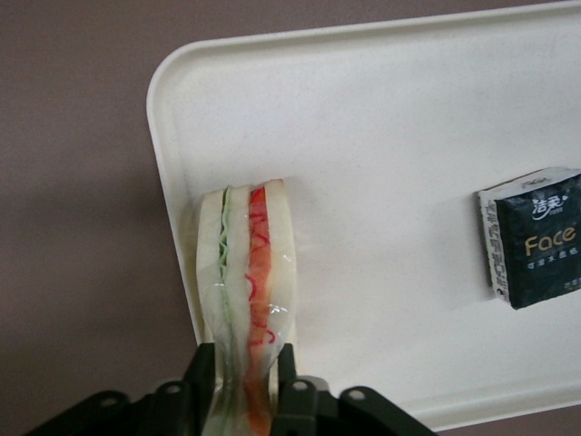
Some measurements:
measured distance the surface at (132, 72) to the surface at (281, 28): 8.4 cm
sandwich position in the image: (246, 263)
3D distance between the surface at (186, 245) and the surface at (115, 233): 4.2 cm
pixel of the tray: (390, 135)
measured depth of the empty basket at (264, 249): No empty basket in view
